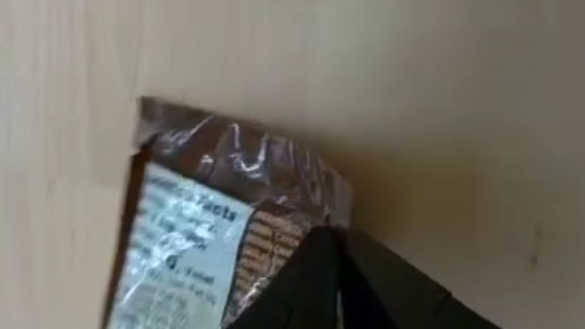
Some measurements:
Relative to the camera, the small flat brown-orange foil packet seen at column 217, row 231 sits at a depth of 0.123 m.
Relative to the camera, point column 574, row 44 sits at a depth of 0.114 m.
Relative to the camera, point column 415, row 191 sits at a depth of 0.127 m.
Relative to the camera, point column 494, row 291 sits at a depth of 0.127 m.
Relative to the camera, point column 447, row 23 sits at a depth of 0.119 m.
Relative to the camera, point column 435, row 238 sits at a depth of 0.128 m.
